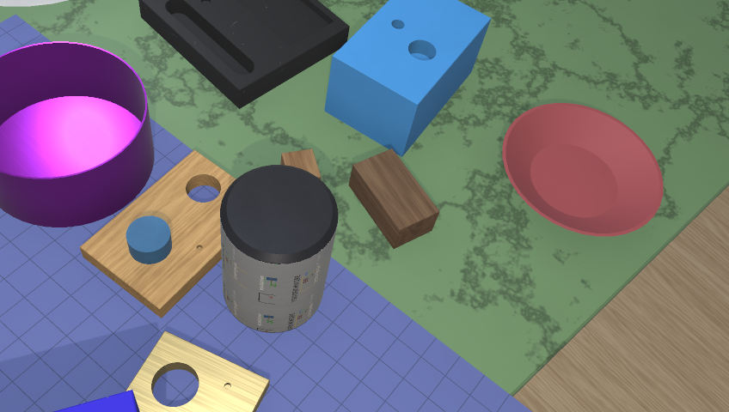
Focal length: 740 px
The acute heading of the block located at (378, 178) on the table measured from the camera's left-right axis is 58°.
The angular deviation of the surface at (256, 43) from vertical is 90°.
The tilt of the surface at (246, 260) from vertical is 0°.
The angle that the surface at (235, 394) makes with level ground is 0°.
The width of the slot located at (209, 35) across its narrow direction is 2 cm.
